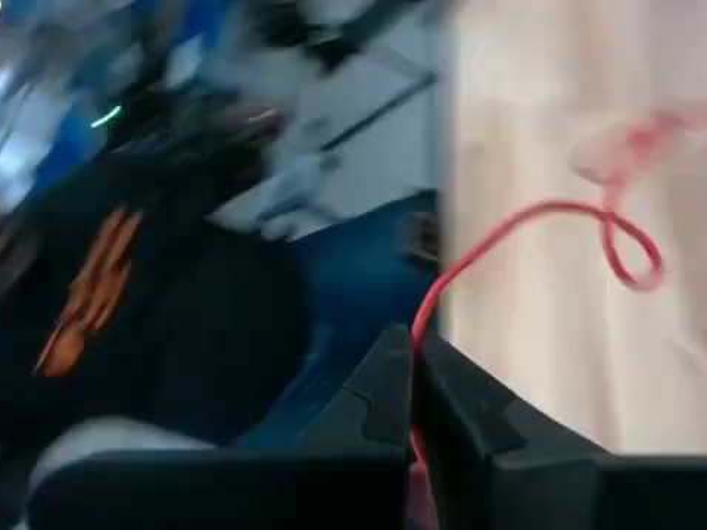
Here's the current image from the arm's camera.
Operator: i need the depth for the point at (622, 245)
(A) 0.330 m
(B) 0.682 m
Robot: A
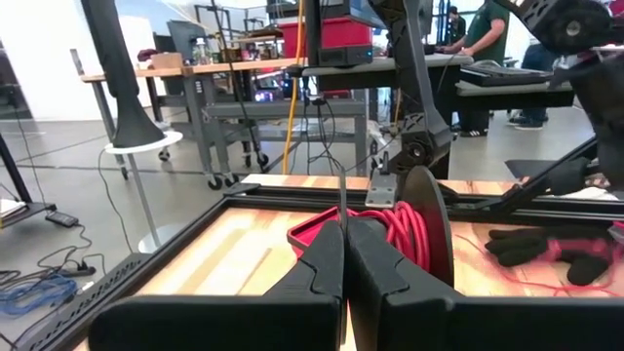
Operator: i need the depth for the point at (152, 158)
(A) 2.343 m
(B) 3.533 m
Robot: B
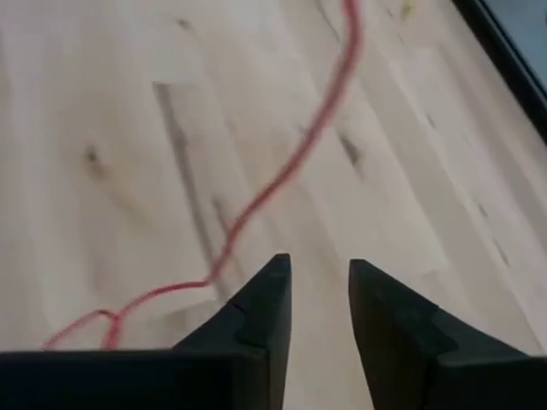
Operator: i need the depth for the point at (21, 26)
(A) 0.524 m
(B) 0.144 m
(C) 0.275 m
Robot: C
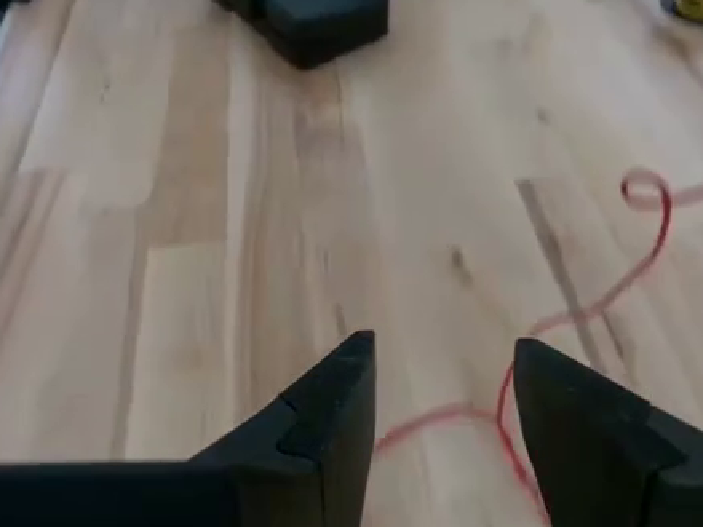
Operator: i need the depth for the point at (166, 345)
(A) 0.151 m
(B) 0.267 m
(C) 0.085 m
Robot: B
